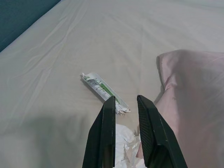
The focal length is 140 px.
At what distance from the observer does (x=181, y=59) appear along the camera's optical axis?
363mm

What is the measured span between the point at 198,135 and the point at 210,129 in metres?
0.020

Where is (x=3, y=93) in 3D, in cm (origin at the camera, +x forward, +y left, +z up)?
(29.9, 22.9, -2.2)

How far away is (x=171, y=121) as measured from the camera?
28.0cm

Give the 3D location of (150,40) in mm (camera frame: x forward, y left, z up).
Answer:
(491, -130, 147)

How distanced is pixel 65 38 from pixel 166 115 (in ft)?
1.220

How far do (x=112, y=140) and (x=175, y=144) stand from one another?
0.030 metres

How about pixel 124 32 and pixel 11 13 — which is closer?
pixel 11 13

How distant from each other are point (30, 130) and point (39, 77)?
129 mm

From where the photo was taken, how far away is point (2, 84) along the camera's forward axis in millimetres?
314

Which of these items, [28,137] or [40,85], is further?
[40,85]

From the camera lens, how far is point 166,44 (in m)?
0.481

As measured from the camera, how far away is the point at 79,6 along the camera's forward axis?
60.8 centimetres

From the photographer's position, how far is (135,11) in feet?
2.047

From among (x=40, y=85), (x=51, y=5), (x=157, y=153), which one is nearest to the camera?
(x=157, y=153)

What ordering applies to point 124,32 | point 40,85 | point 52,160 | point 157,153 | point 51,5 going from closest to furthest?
point 157,153
point 52,160
point 40,85
point 124,32
point 51,5

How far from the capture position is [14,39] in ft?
1.417

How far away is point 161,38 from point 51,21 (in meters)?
0.394

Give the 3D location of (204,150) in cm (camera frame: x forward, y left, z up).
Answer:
(20.9, -13.4, -9.8)

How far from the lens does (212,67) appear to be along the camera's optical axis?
0.920 ft

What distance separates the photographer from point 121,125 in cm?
26.9

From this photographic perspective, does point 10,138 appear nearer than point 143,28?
Yes

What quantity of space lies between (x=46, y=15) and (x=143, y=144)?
593 millimetres
